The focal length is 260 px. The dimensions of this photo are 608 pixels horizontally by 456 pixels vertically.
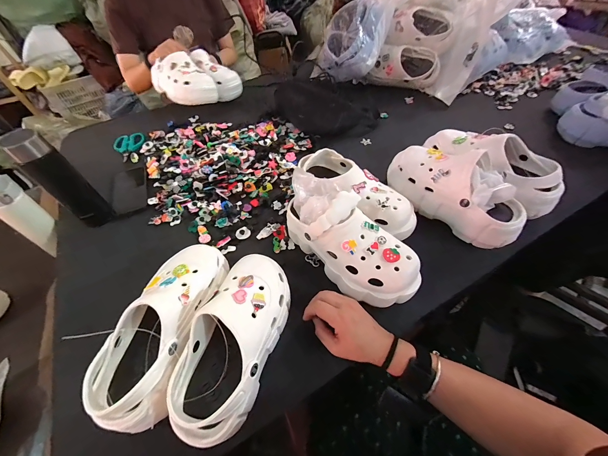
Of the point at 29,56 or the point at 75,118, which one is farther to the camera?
the point at 29,56

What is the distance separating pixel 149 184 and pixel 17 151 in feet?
0.775

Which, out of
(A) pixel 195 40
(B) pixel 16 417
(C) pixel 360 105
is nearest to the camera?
(B) pixel 16 417

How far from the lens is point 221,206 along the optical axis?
1.899ft

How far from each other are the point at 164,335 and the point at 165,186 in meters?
0.417

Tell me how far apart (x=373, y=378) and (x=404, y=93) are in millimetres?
818

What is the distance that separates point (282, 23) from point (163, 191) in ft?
7.170

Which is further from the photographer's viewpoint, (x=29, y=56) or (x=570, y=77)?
(x=29, y=56)

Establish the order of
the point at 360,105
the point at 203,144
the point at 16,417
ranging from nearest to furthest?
the point at 16,417 → the point at 203,144 → the point at 360,105

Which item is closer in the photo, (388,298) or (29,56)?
(388,298)

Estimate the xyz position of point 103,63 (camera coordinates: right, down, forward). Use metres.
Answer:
(-1.489, -1.220, 1.907)

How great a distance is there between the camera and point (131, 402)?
308 millimetres

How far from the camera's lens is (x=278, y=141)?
708 millimetres

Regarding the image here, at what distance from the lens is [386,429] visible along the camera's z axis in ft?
1.486

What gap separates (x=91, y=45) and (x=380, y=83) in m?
2.188

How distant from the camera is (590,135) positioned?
0.618 metres

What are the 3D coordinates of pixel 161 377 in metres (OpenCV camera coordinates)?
(-0.181, 0.191, 0.327)

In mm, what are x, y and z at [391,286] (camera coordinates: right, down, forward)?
(134, 89, 393)

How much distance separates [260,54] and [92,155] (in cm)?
183.7

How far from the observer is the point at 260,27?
210.0cm

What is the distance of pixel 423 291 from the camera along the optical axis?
20.95 inches

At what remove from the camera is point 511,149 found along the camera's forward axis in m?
0.499

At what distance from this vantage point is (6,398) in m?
0.458
